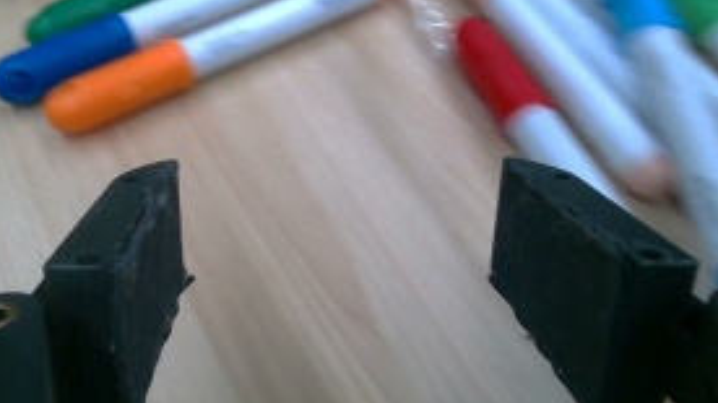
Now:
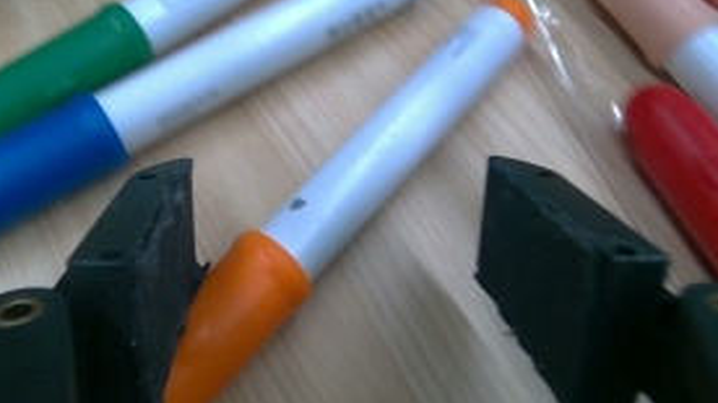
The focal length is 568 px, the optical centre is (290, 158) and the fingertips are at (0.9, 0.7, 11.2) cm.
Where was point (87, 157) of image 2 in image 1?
[113, 46]
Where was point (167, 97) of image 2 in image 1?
[164, 15]
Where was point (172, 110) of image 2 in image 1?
[167, 23]
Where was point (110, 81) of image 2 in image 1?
[129, 7]
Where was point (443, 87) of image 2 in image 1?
[327, 4]
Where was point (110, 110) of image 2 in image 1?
[127, 22]
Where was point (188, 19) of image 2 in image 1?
out of view
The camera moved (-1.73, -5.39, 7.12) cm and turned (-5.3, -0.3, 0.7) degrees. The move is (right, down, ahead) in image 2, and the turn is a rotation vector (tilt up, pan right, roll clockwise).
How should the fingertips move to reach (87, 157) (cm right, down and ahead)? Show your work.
In image 1: (113, 46)
Lens distortion: small
Without the rotation = (113, 46) rotated by (5.3, 0.3, -0.7) degrees = (111, -7)
Shift in y = -7 - 157 = -164 px
Pixels from centre = -7 - 158 = -165 px
Depth = (focal length · move down - pixels from centre · move ahead) / shift = (568 · (-5.39) - (-165) · 7.12) / (-164) = (-3061.52 - (-1174.8)) / (-164) = -1886.72 / (-164) = 11.5 cm
Right of the camera = (x - centre x) · depth / focal length = (87 - 290) · 11.5 / 568 = -4.1 cm
Down from the camera = (y - centre y) · depth / focal length = (157 - 158) · 11.5 / 568 = 0.0 cm
From the fingertips = (right, down, depth) - fingertips = (-4.1, 0.0, 11.5) - (0.9, 0.7, 11.2) = (-5.0, -0.7, 0.3) cm
Would closing now pinch that exact spot? no
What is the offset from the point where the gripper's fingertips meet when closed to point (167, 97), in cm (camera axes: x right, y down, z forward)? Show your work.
In image 1: (164, 15)
Lens distortion: small
Without the rotation = (164, 15) rotated by (5.3, 0.3, -0.7) degrees = (162, -41)
Shift in y = -41 - 97 = -138 px
Pixels from centre = -41 - 158 = -199 px
Depth = (focal length · move down - pixels from centre · move ahead) / shift = (568 · (-5.39) - (-199) · 7.12) / (-138) = (-3061.52 - (-1416.88)) / (-138) = -1644.64 / (-138) = 11.9 cm
Right of the camera = (x - centre x) · depth / focal length = (167 - 290) · 11.9 / 568 = -2.6 cm
Down from the camera = (y - centre y) · depth / focal length = (97 - 158) · 11.9 / 568 = -1.3 cm
From the fingertips = (right, down, depth) - fingertips = (-2.6, -1.3, 11.9) - (0.9, 0.7, 11.2) = (-3.5, -2.0, 0.7) cm
Would closing now pinch that exact spot? maybe
